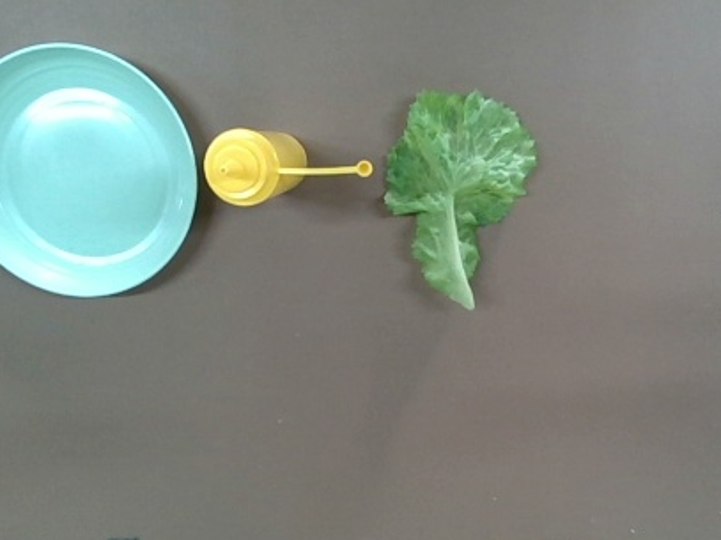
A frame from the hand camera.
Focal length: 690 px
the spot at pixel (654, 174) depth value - 56.1cm
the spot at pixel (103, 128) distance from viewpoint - 57.2cm
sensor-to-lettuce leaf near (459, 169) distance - 54.9cm
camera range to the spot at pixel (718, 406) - 59.4cm
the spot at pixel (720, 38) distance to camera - 53.9cm
